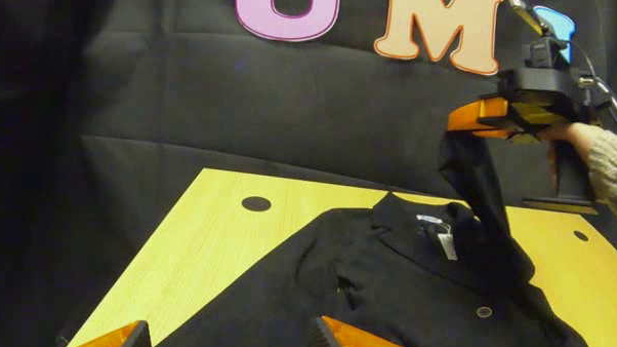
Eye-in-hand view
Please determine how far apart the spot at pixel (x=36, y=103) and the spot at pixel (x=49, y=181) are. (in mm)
About 210 millimeters
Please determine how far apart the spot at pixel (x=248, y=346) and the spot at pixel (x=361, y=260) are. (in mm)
About 224 millimeters
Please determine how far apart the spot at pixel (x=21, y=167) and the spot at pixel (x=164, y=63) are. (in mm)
About 466 millimeters
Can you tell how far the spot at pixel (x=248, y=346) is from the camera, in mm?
About 255 millimeters
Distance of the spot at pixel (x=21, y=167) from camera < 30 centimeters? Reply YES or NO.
NO
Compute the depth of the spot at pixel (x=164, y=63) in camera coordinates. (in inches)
About 28.9 inches
